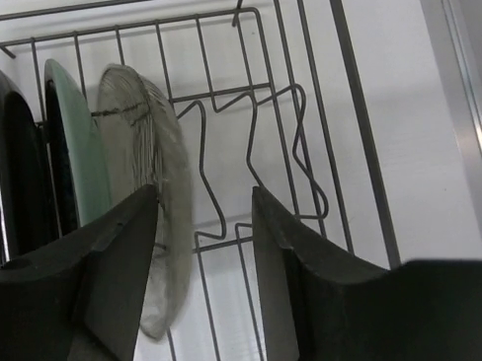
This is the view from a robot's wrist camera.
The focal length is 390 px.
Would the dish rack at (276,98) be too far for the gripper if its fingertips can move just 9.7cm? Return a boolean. True
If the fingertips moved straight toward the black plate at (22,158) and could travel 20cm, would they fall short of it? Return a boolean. False
